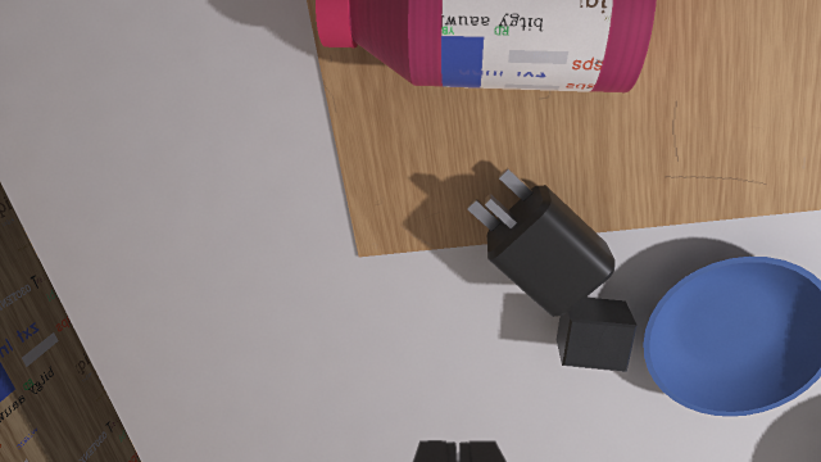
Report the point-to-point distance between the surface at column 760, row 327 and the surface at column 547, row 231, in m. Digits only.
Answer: 0.138
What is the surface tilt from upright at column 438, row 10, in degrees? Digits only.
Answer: 87
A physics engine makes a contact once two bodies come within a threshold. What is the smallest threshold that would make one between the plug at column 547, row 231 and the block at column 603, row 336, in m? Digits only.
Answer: 0.008
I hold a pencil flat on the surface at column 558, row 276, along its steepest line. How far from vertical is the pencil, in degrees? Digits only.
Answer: 90
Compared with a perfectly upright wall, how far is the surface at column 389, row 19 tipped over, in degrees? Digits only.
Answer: 56
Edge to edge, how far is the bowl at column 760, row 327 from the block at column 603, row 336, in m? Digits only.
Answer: 0.007
